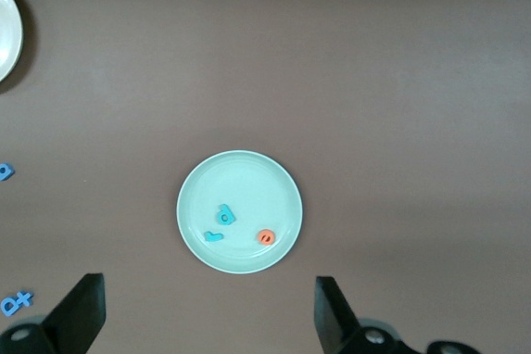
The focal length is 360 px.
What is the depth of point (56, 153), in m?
0.610
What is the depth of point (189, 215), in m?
0.587
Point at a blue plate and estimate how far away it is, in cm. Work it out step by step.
Pixel: (244, 180)
Edge pixels: (177, 212), (301, 212)
Size in pixels = 301 - 177 = 124 px
True size ≈ 19.8 cm
Distance = focal length × true size / size in pixels = 360 × 19.8 / 124 = 57.5 cm
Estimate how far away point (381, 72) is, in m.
0.559
